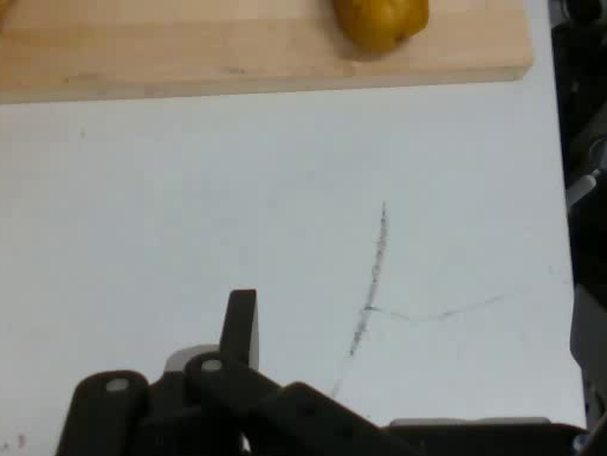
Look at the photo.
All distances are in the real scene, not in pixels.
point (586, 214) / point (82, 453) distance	81 centimetres
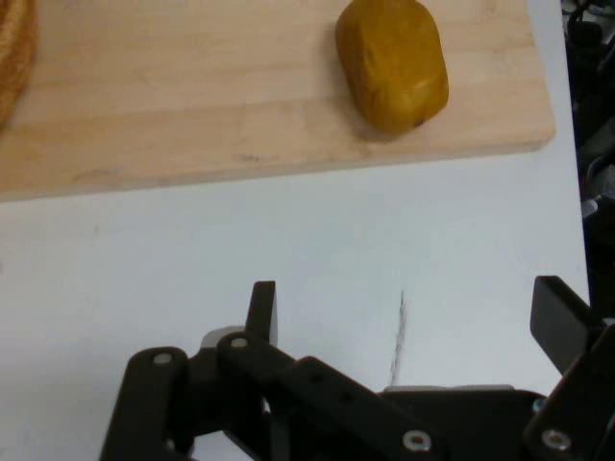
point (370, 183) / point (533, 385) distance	15 centimetres
